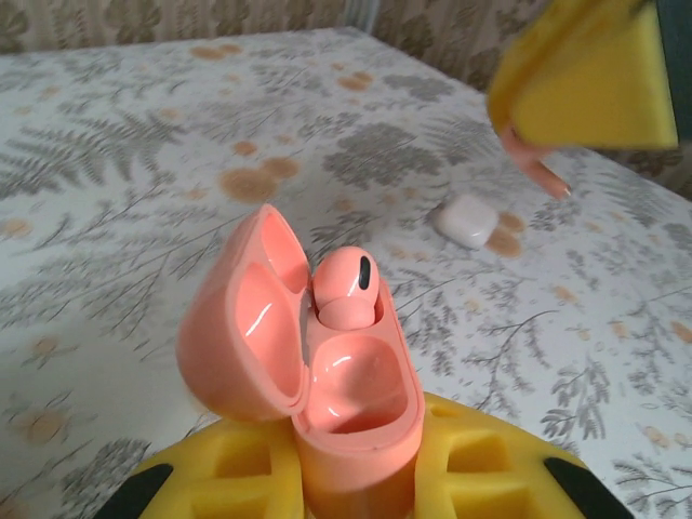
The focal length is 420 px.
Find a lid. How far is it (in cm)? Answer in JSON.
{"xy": [241, 351], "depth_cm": 5.2}
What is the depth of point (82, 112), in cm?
35.1
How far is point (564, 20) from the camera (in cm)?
13.1
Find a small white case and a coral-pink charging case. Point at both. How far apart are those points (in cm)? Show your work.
Small white case: pixel (465, 221), depth ≈ 34.8 cm
Coral-pink charging case: pixel (347, 386), depth ≈ 7.4 cm
Difference across the image ≈ 11.0 cm
Depth difference = 34.8 − 7.4 = 27.4 cm
Total distance = √(difference across the image² + depth difference²) = √(11.0² + 27.4²) = 29.5 cm
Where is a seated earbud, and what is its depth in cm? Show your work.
Location: (347, 278)
Edges: (313, 288), (377, 288)
Span in pixels = 377 − 313 = 64 px
Physical span ≈ 1.4 cm
Distance = focal length × physical span ÷ span in pixels = 420 × 1.4 ÷ 64 = 9.2 cm
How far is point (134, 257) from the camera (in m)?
0.256
